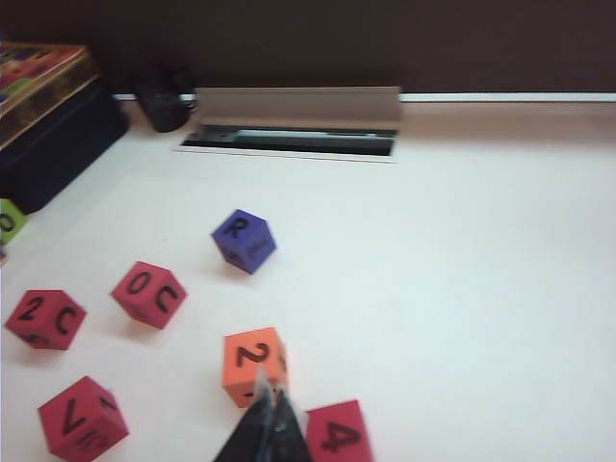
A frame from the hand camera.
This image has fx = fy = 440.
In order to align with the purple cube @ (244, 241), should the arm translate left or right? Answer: Left.
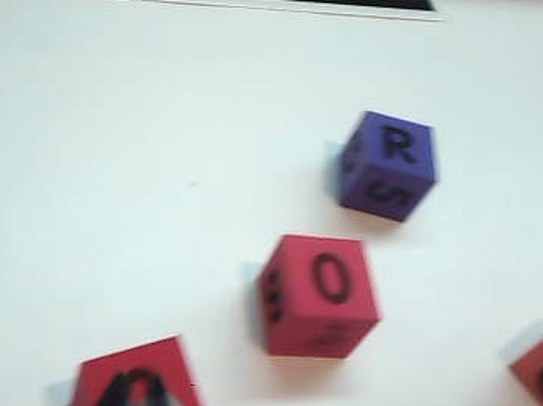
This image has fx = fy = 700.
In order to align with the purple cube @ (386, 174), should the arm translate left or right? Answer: Right.
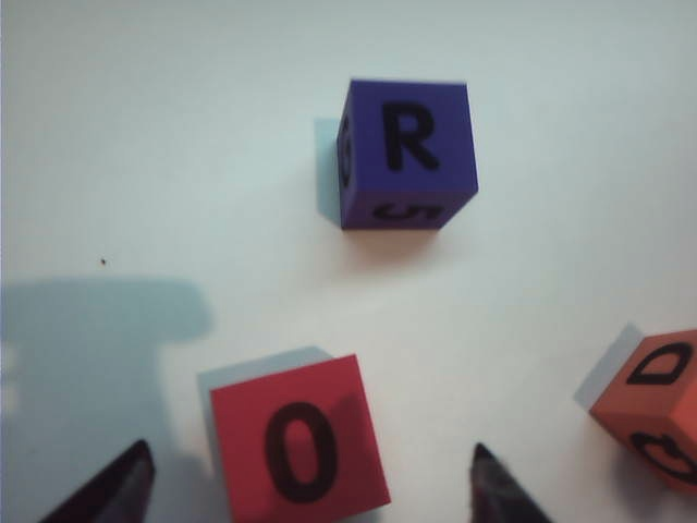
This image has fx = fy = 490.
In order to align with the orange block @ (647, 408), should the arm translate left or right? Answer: Right.
